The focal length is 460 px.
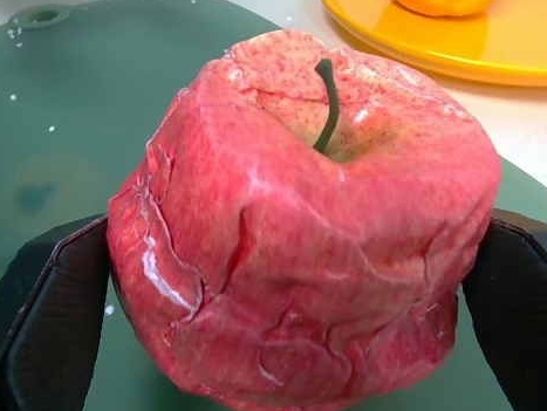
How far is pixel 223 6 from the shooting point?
28.0cm

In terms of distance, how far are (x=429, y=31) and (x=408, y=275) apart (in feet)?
0.752

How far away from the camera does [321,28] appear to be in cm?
26.7

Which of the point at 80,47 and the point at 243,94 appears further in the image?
the point at 80,47

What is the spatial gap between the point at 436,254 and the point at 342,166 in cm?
1.9

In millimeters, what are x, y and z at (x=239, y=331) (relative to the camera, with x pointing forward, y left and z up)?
(69, 5, -19)

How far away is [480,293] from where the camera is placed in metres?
0.089

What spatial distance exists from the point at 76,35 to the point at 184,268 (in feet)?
0.757

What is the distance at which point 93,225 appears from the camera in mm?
84

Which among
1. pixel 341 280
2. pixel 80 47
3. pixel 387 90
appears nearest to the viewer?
pixel 341 280

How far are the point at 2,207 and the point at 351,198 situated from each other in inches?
5.62

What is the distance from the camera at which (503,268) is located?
0.272 feet

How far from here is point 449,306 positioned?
81 millimetres

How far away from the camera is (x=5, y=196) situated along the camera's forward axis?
6.35 inches

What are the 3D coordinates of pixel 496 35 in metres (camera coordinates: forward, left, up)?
(0.257, -0.119, 0.091)

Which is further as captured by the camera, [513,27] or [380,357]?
[513,27]

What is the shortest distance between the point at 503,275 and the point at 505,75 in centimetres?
15.7

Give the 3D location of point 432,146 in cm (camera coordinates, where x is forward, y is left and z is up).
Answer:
(7.5, -2.5, 0.9)

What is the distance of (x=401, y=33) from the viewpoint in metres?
0.257

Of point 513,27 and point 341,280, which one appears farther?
point 513,27

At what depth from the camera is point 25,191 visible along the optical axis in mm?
163

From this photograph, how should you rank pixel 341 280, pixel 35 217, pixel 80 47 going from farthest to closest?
pixel 80 47
pixel 35 217
pixel 341 280
